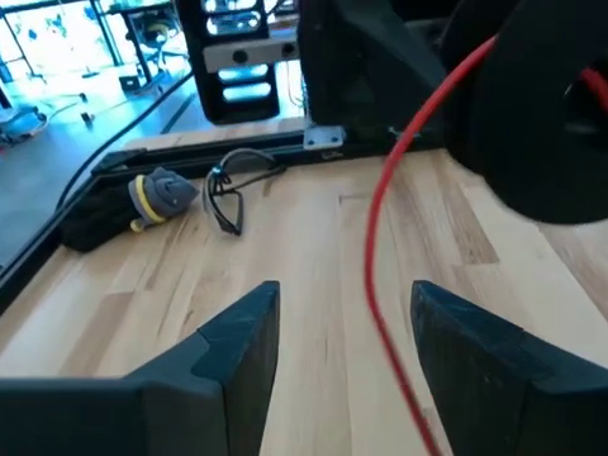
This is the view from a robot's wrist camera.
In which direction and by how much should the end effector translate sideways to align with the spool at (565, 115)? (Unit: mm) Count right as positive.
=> +50
